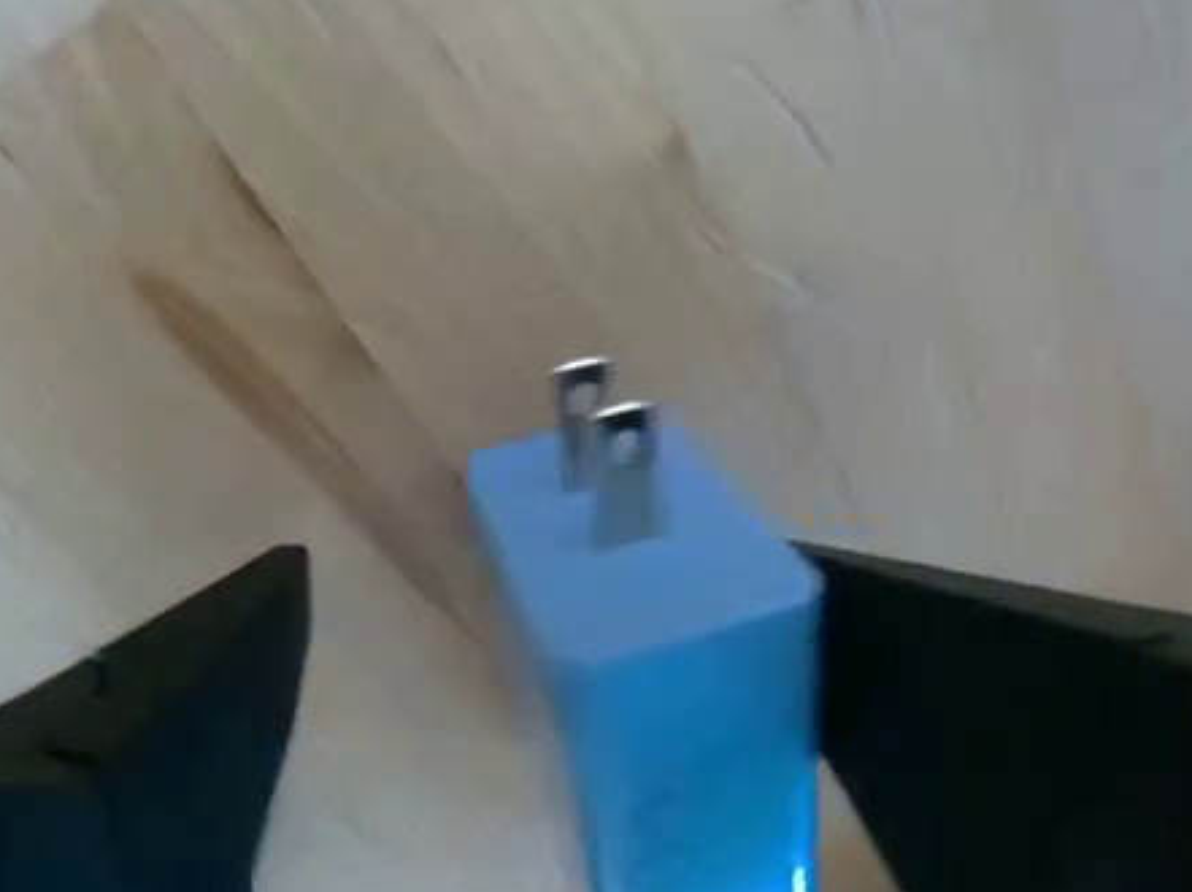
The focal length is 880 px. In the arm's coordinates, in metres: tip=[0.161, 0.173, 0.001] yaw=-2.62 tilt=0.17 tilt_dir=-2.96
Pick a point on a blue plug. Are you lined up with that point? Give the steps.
Blue plug: pixel (655, 625)
Spot straight below the gripper: (551, 585)
Gap right in the picture ~ 0.002 m
Gap up in the picture ~ 0.014 m (as if seen from straight overhead; perspective puts the point's pixel below the landing spot)
Picture right, in the arm's axes = (cos(yaw), sin(yaw)) = (cos(-2.62), sin(-2.62)) = (-0.867, -0.498)
Picture up, in the arm's axes = (-sin(yaw), cos(yaw)) = (0.498, -0.867)
Move = gap right * picture right + gap up * picture up = 0.002 * (-0.867, -0.498) + 0.014 * (0.498, -0.867) = (0.005, -0.013) m
New position = tip + move = (0.161, 0.173) + (0.005, -0.013) = (0.166, 0.160) m
Distance to move = sqrt(0.005**2 + (-0.013)**2) = 0.014 m
Lined up (within 0.02 m)? 0.014 < 0.02, so yes
